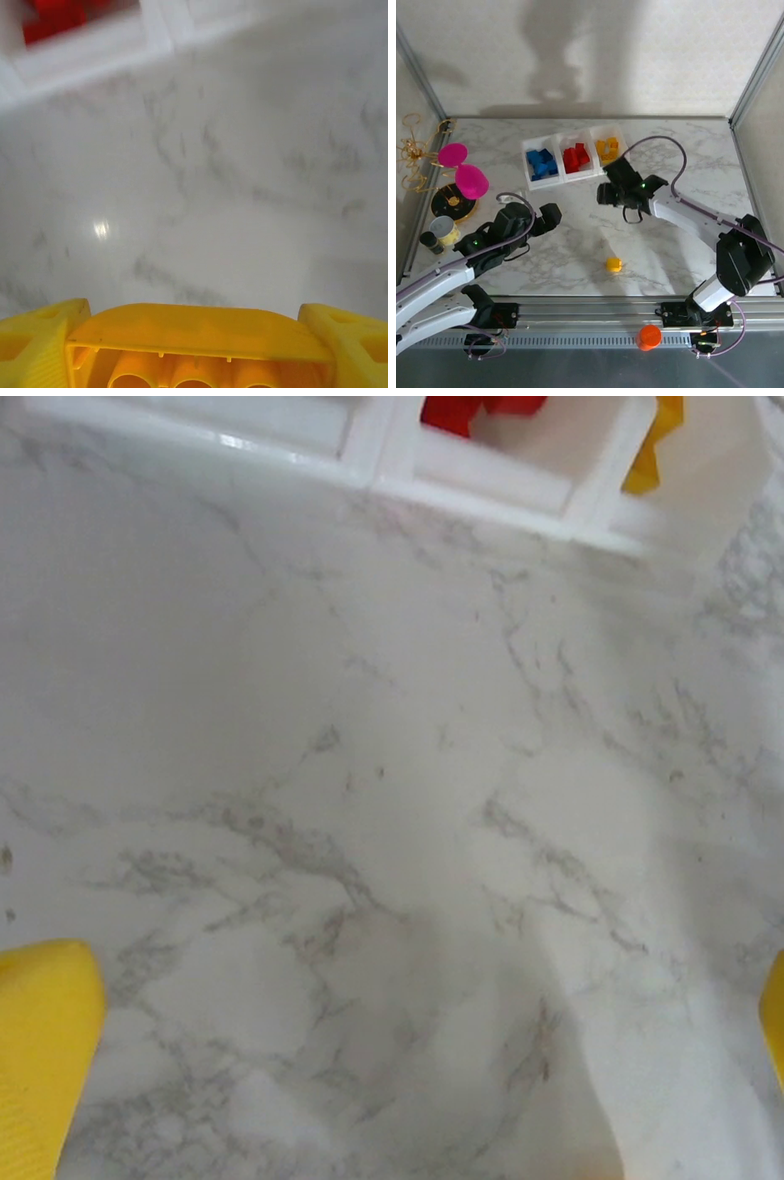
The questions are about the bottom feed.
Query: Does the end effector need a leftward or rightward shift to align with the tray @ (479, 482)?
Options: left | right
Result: right
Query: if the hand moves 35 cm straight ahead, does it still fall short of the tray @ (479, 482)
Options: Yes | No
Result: No
